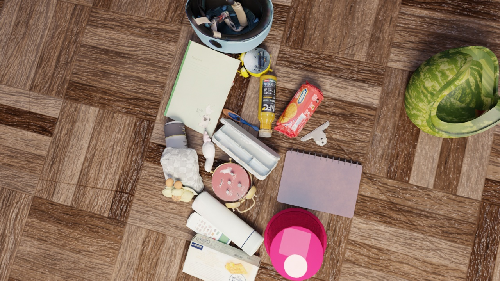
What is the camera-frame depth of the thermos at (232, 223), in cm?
105.3
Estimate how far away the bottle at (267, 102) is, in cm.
109.5
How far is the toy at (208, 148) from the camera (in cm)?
109.1
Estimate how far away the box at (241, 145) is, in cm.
105.4
